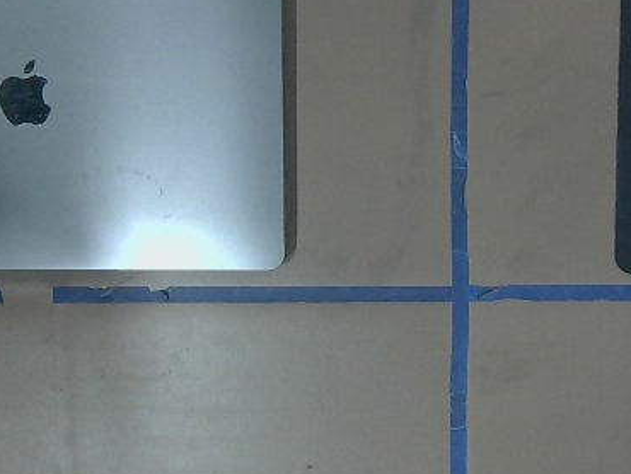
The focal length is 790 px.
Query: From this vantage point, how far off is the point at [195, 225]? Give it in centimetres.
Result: roughly 48.1 centimetres
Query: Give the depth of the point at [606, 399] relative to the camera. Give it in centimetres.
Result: roughly 46.6 centimetres
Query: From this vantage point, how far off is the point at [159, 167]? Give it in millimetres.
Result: roughly 480 millimetres
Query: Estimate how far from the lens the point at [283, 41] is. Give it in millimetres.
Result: roughly 467 millimetres
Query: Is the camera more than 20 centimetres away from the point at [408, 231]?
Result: yes
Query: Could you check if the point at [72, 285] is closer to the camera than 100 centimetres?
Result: yes
